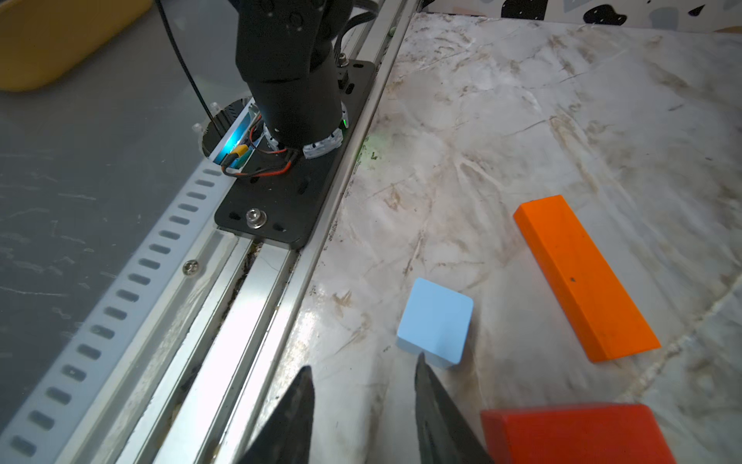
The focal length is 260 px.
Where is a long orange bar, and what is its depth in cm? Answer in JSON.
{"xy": [582, 277], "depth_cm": 14.4}
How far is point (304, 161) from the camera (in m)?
0.204
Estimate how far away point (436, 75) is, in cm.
26.4
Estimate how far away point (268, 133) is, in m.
0.206
